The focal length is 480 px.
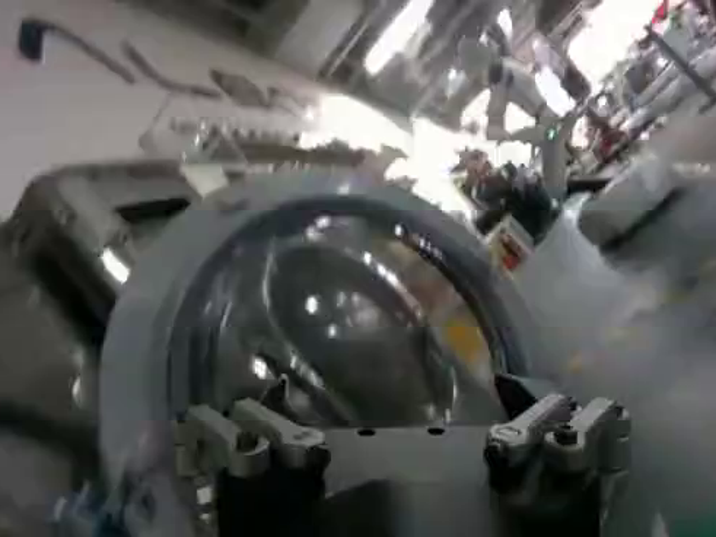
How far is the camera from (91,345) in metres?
0.58

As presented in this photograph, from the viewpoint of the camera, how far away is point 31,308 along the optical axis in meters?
0.51

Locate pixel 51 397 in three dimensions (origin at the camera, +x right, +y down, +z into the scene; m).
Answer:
(-0.290, 0.122, 0.459)

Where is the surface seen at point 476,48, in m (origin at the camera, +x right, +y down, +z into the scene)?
(0.741, -1.376, 2.989)

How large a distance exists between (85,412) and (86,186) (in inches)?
13.89

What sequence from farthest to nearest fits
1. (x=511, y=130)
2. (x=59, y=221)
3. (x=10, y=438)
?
1. (x=511, y=130)
2. (x=59, y=221)
3. (x=10, y=438)

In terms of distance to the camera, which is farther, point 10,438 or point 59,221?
point 59,221

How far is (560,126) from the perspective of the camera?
293.5 centimetres

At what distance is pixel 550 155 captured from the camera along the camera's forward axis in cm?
300.5

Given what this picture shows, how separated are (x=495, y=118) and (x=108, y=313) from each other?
8.880 feet

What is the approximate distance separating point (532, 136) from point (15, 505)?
10.141 ft

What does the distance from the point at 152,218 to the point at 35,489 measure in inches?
17.02

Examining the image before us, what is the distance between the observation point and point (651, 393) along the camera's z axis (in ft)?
3.84

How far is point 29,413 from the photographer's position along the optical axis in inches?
16.98

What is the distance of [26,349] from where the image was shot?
0.47 meters

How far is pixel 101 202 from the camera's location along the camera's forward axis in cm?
68.2

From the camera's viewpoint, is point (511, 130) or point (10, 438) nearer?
point (10, 438)

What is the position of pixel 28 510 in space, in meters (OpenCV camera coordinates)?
(-0.243, 0.178, 0.357)

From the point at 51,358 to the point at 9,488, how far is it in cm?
15.9

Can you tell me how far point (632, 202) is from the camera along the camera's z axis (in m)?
2.64

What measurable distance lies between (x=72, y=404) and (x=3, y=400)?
5.7 centimetres

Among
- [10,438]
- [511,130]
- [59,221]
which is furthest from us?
[511,130]
